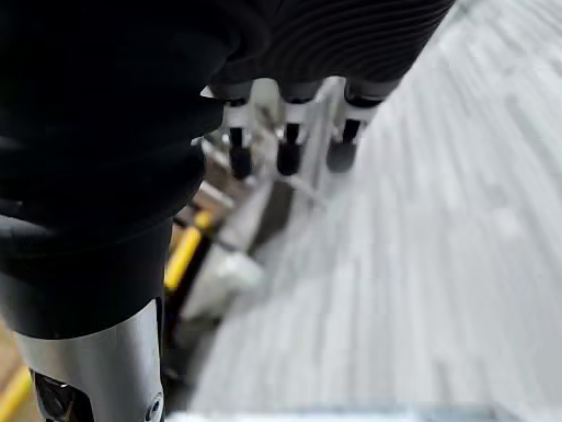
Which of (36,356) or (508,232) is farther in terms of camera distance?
(508,232)

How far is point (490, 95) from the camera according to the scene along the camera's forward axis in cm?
103.6

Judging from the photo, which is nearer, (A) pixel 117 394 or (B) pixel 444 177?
(A) pixel 117 394

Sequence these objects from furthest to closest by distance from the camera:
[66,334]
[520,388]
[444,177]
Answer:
[444,177] > [520,388] > [66,334]

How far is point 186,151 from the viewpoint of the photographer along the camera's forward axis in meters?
0.06

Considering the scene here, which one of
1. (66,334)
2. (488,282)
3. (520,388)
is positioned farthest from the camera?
(488,282)

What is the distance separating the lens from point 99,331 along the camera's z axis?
0.06m

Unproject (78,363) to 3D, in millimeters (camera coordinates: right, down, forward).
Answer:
(-42, 32, 66)

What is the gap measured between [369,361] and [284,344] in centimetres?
38.0

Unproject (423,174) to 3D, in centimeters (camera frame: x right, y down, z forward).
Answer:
(43.3, -11.3, 107.1)

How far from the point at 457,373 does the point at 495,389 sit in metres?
0.07

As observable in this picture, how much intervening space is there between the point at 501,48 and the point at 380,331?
96.4 centimetres

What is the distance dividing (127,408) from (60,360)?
0.02 metres

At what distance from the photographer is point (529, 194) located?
76.1cm

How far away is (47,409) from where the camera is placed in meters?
0.08

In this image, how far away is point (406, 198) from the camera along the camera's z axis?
1.07m

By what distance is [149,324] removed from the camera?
0.07m

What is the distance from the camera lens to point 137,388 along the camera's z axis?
0.252 feet

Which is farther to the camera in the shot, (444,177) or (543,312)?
(444,177)

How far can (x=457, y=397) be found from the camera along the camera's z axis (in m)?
0.64

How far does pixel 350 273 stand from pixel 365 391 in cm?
36.1

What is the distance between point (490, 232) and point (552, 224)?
0.12 metres

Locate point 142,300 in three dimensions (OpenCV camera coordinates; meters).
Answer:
(-0.029, 0.019, 0.067)
